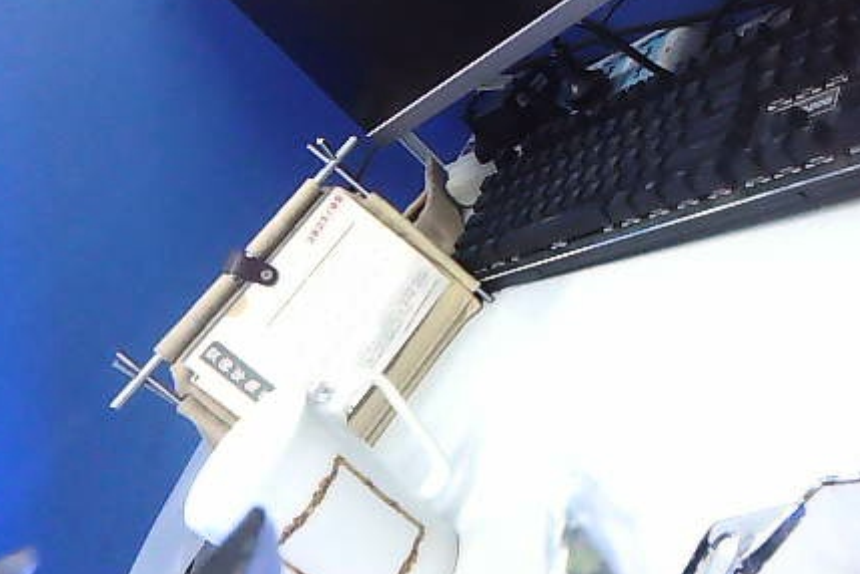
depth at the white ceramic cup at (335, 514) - 43 cm
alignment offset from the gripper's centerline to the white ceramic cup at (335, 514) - 7 cm left / 29 cm down
